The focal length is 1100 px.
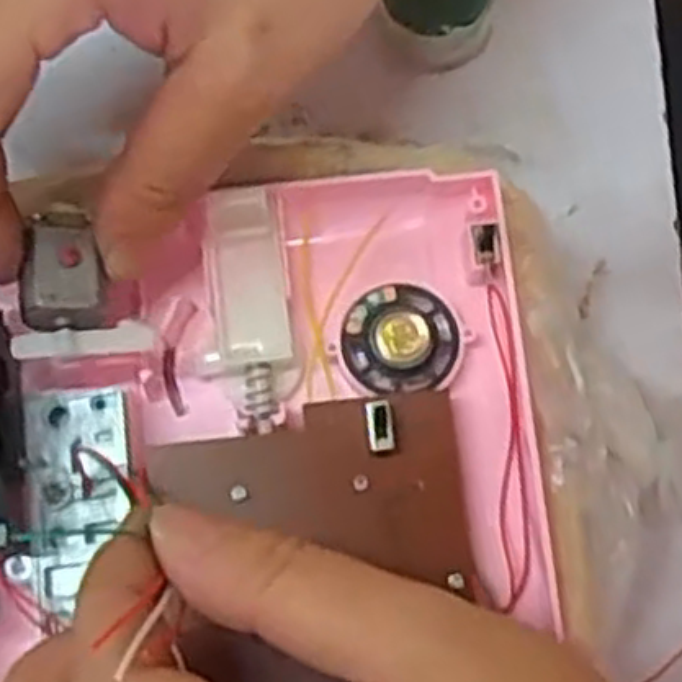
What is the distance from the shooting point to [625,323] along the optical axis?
306mm

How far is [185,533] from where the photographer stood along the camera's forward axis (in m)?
0.20

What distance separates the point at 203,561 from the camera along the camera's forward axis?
0.660 feet

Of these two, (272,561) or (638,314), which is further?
(638,314)

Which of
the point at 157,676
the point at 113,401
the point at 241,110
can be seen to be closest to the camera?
the point at 157,676

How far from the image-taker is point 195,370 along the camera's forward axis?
0.900ft

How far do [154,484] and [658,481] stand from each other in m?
0.13

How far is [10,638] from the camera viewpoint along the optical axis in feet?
0.82

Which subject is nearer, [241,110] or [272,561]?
[272,561]

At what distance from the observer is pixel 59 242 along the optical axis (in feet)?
0.82

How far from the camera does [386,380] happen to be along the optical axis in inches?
10.47

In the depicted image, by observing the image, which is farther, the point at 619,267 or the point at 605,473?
the point at 619,267

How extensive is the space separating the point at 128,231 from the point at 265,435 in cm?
5.7

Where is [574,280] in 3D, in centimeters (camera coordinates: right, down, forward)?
(6.6, -1.7, 31.1)

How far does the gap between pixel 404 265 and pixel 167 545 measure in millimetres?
108

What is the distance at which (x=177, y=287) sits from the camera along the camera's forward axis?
28.0 centimetres

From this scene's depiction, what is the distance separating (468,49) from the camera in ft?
1.07

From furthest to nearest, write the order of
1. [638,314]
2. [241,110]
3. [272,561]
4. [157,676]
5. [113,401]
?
[638,314]
[113,401]
[241,110]
[272,561]
[157,676]

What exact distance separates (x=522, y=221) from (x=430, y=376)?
46 millimetres

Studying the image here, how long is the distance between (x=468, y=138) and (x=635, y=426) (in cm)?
9.9

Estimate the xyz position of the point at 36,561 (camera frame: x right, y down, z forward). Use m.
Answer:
(-0.069, 0.050, 0.249)

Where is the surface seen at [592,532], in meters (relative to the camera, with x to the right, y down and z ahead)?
(0.060, 0.045, 0.257)

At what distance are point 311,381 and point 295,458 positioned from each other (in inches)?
0.87
